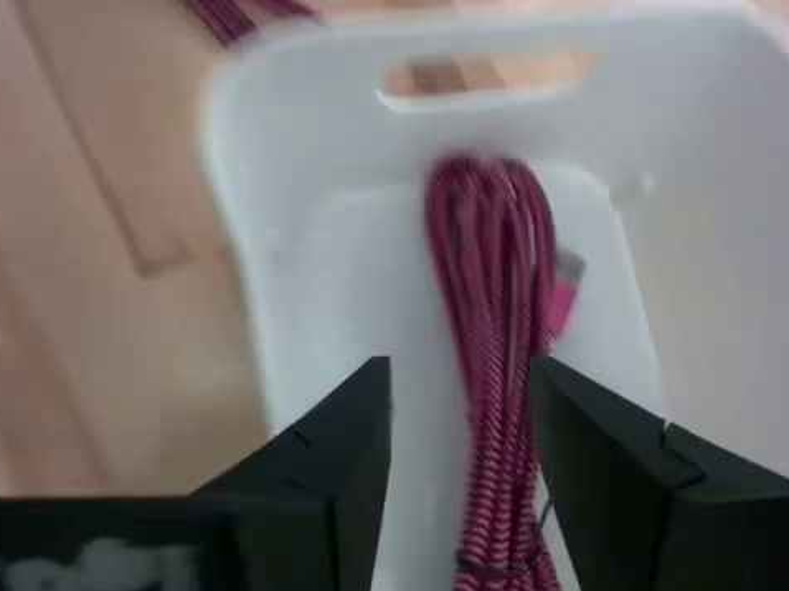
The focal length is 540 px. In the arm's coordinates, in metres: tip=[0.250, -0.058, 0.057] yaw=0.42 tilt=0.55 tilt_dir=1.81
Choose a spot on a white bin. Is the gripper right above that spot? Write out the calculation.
White bin: at (730, 330)
Spot straight below the gripper: (429, 391)
Gap right in the picture ≈ 0.082 m
Gap up in the picture ≈ 0.017 m
Picture right, in the arm's axes = (cos(yaw), sin(yaw)) = (cos(0.42), sin(0.42)) = (0.913, 0.408)
Picture up, in the arm's axes = (-sin(yaw), cos(yaw)) = (-0.408, 0.913)
Move = gap right × picture right + gap up × picture up = 0.082 × (0.913, 0.408) + 0.017 × (-0.408, 0.913) = (0.068, 0.049) m
Target = tip + move = (0.250, -0.058) + (0.068, 0.049) = (0.318, -0.009) m
Distance to move = √(0.068² + 0.049²) = 0.084 m
Lined up (within 0.02 m)? 0.084 ≥ 0.02, so no
